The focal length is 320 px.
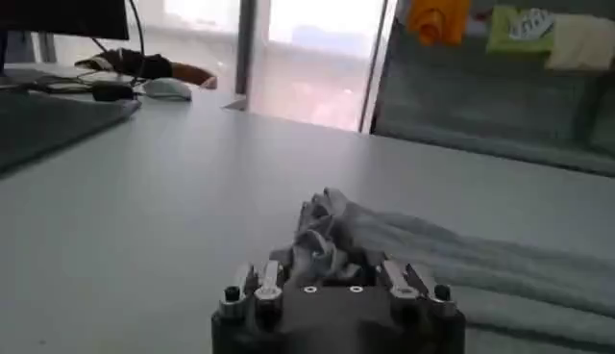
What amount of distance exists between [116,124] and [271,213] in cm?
32.3

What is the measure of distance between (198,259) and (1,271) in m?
0.105

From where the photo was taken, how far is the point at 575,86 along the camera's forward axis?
1354 millimetres

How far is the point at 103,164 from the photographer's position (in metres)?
0.328

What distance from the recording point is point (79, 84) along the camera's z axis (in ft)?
2.134

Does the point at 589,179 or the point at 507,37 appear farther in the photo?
the point at 507,37

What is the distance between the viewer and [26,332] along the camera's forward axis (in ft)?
0.485

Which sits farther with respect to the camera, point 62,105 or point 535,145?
point 535,145

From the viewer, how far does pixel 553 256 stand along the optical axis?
10.50 inches

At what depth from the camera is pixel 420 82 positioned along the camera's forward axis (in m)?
1.431

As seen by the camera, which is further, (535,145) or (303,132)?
(535,145)

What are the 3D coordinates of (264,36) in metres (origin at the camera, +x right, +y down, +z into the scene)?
(-0.234, -0.772, 1.684)

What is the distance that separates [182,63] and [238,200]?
5.888ft

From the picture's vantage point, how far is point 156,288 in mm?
184

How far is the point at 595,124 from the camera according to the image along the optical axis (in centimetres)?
131.9

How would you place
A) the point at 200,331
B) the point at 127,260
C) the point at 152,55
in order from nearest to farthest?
the point at 200,331 < the point at 127,260 < the point at 152,55

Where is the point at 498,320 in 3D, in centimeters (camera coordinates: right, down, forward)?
(11.0, 8.1, 18.2)

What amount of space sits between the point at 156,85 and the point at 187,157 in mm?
389

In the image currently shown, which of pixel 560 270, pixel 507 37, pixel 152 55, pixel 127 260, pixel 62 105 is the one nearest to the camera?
pixel 127 260

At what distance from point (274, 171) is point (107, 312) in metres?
0.240

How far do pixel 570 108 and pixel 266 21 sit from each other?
149.4cm

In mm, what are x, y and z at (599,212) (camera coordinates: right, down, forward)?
(386, 41, 418)

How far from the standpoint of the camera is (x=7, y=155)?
29.6cm
